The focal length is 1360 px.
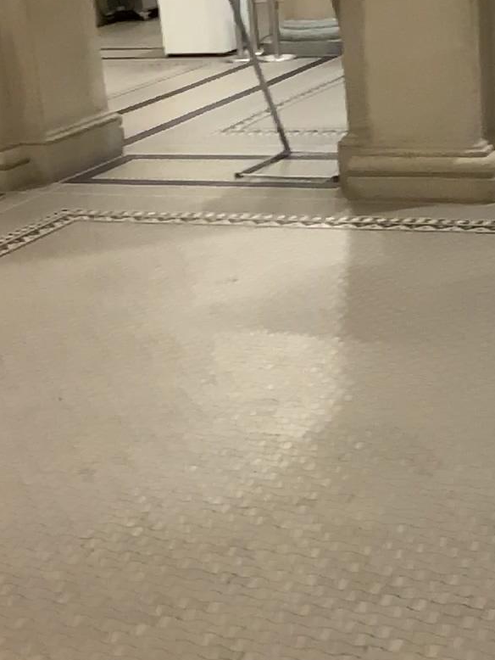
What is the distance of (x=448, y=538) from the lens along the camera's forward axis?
10.2 ft

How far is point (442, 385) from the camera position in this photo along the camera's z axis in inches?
158

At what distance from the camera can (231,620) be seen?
9.44ft

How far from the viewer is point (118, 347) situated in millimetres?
4615

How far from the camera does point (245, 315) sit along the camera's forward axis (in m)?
4.80

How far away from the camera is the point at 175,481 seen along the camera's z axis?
3.57 meters

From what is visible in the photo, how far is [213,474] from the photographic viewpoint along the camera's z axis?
358 centimetres
